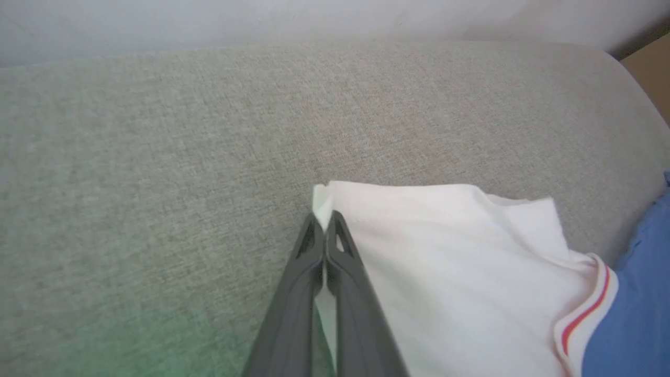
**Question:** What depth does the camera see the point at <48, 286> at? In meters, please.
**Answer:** 0.078 m

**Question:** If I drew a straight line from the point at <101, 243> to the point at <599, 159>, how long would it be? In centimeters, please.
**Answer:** 34.1 cm

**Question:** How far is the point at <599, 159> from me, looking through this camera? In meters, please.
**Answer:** 0.214 m

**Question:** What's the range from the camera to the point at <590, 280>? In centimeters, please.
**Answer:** 13.0 cm

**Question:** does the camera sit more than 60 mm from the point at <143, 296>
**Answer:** yes

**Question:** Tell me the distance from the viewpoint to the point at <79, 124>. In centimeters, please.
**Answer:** 10.5 cm

